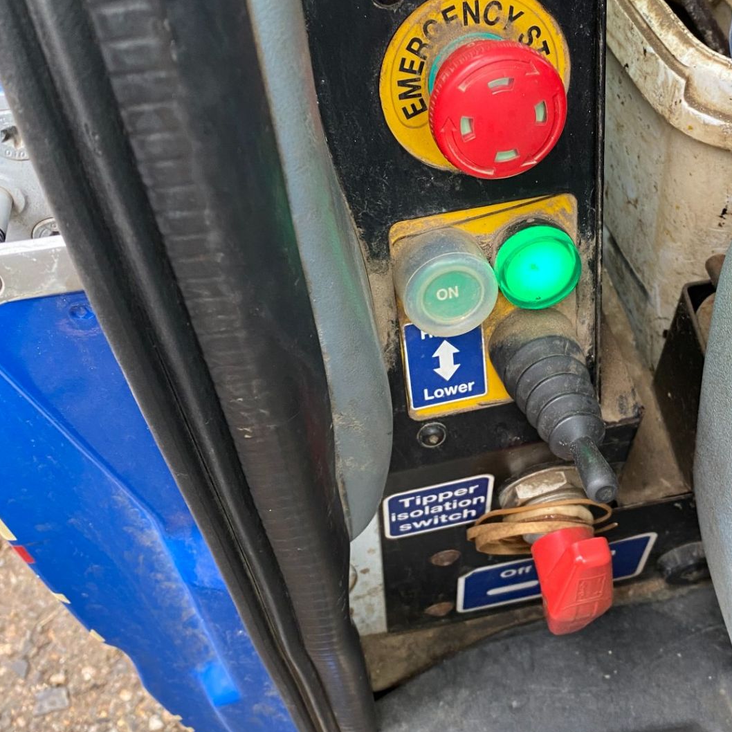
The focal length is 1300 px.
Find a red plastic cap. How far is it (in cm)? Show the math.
Location: (497, 108)
Edges: (473, 176), (518, 43)
Span in the image = √((518 − 473)² + (176 − 43)²) = 140 px
Actual span ≈ 4.1 cm
Depth = focal length × actual span / span in the image = 1300 × 4.1 / 140 = 38.1 cm
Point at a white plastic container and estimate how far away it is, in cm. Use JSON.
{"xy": [652, 50], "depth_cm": 49.8}
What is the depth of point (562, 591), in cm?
48.1
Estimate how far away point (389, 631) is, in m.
0.58
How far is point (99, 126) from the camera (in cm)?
29.3
